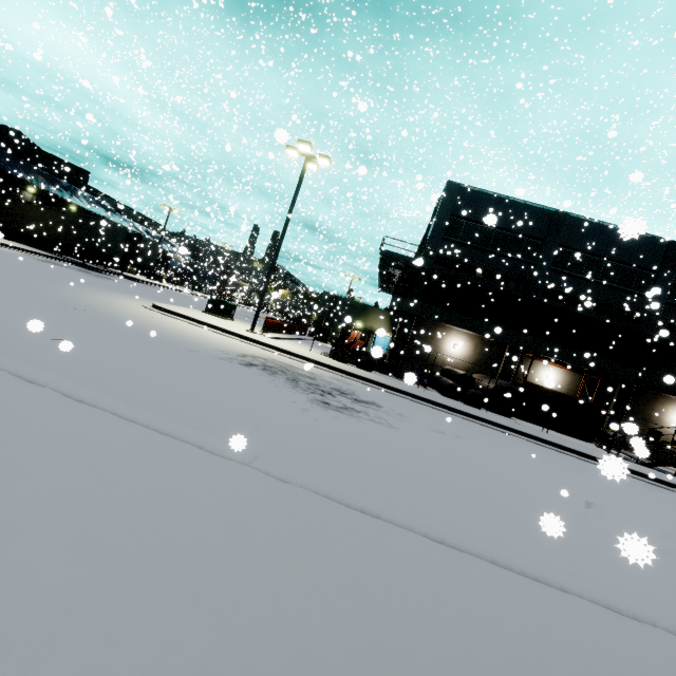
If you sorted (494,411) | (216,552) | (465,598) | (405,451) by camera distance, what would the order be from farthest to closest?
(494,411) > (405,451) > (465,598) > (216,552)

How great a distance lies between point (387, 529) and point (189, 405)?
3.70 meters

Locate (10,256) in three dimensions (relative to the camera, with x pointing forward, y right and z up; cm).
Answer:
(1902, -1845, 461)

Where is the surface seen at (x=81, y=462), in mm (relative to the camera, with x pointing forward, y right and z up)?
(2656, -2013, -975)

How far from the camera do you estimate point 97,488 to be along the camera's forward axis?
241 cm

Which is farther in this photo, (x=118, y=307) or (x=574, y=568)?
(x=118, y=307)

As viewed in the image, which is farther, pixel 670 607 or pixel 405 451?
pixel 405 451

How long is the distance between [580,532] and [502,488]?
128 centimetres

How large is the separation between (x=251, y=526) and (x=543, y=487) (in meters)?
7.43

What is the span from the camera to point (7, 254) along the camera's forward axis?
65.1 feet

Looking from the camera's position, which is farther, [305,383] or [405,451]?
[305,383]

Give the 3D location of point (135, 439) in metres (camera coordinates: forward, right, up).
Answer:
(3.26, -1.95, -0.98)

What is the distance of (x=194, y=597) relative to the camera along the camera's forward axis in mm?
1835

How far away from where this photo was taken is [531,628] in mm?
2463

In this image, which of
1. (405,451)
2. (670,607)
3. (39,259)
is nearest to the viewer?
(670,607)

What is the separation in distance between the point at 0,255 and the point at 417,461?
931 inches

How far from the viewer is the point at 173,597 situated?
5.90ft

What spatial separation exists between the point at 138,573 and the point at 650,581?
6242 millimetres

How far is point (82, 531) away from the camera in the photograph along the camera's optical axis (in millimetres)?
2023

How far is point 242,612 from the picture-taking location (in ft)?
6.01

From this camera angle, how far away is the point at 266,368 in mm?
10828

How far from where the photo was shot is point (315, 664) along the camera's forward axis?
1.68 meters

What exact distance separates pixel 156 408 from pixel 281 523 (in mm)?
3069
